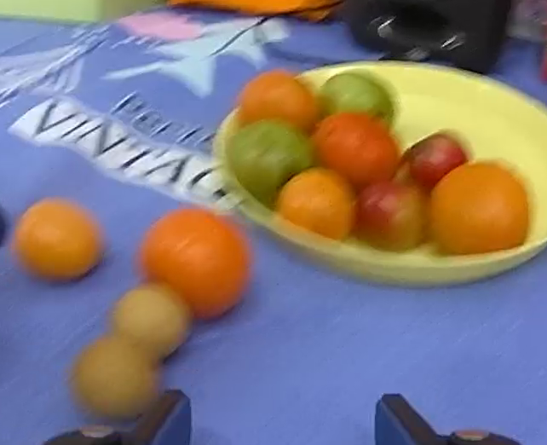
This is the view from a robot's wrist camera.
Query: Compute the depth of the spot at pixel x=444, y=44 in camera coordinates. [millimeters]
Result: Estimated at 420 mm.
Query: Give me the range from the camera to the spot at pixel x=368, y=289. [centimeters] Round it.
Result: Its depth is about 24 cm.
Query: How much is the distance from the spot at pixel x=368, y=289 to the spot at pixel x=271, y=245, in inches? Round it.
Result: I get 2 in.
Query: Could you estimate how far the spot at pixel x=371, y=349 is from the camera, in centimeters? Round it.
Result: Roughly 21 cm from the viewpoint.
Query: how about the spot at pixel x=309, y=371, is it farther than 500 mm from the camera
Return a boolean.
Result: False
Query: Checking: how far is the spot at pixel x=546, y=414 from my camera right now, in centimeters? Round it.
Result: It's 19 cm away.
